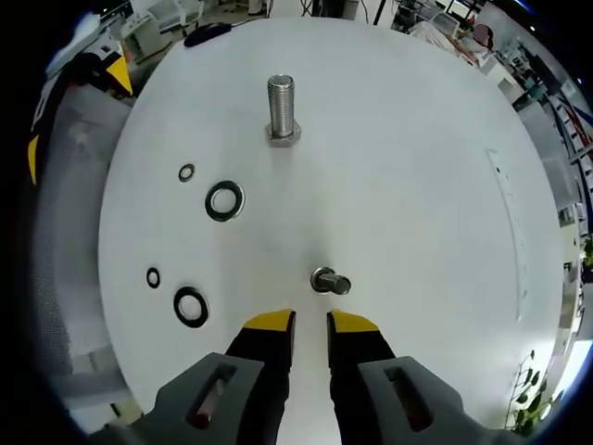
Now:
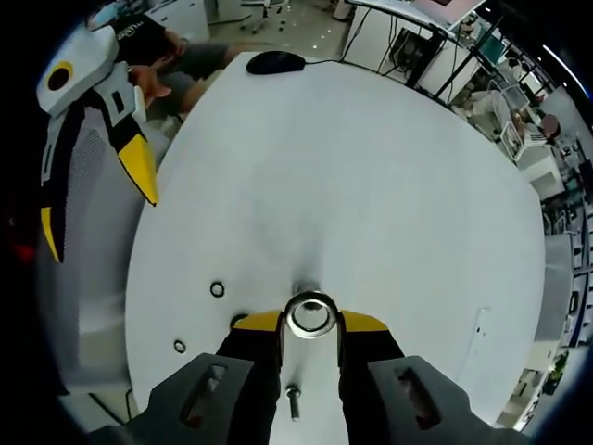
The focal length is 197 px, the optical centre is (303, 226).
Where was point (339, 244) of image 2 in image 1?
[302, 95]
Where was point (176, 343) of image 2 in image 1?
[149, 275]
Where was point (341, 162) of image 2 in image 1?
[281, 57]
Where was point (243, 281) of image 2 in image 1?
[213, 152]
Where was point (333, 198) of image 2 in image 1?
[282, 74]
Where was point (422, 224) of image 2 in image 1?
[376, 77]
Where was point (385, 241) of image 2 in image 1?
[347, 87]
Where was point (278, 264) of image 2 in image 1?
[246, 124]
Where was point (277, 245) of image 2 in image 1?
[241, 112]
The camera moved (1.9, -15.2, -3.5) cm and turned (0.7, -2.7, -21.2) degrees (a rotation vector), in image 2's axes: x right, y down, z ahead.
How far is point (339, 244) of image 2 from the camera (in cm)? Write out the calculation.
Match in image 1: (302, 95)
Lens distortion: too large to triangulate
Depth by eye ≈ 21.9 cm
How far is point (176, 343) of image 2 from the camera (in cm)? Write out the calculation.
Match in image 1: (149, 275)
Lens distortion: too large to triangulate
Depth by eye ≈ 17.5 cm
